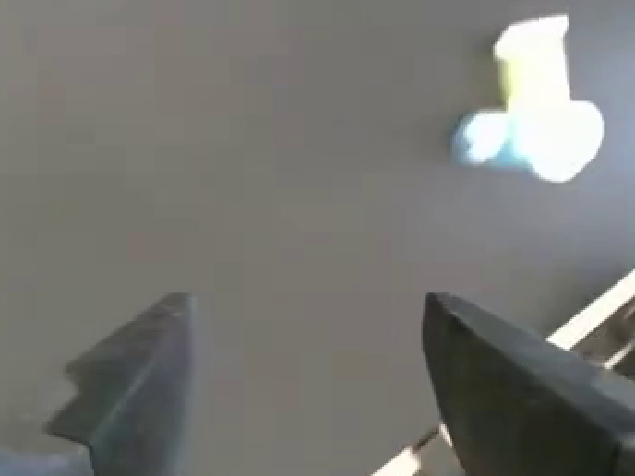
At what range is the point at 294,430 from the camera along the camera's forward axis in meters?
0.31

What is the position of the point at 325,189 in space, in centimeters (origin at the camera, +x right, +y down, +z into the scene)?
(0.3, -2.4, 29.0)

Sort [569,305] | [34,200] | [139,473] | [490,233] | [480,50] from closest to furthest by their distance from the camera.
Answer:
1. [139,473]
2. [34,200]
3. [480,50]
4. [490,233]
5. [569,305]

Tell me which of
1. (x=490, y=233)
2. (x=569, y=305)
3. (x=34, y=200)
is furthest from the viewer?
(x=569, y=305)

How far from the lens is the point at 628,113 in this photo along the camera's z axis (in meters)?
0.36

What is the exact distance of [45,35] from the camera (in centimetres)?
22.2

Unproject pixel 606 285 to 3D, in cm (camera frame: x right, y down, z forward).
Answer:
(17.3, 2.8, 38.4)

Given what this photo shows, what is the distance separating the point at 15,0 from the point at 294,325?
0.19m

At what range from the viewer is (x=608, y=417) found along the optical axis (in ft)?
0.21

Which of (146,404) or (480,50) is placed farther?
(480,50)

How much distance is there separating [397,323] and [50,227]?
181 millimetres

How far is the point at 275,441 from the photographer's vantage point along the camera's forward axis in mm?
304

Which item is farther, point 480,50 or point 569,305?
point 569,305

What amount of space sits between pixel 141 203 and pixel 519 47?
7.81 inches

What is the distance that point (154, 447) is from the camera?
3.17 inches

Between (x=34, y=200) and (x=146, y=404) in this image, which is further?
(x=34, y=200)

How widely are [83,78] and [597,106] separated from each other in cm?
27.9

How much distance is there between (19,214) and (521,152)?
0.711 ft

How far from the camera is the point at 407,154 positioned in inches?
12.01

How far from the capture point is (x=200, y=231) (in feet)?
0.87

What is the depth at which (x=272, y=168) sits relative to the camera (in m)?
0.28

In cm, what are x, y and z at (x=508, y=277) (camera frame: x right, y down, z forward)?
(10.5, 2.2, 34.9)

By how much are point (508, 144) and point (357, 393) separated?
14.6 centimetres
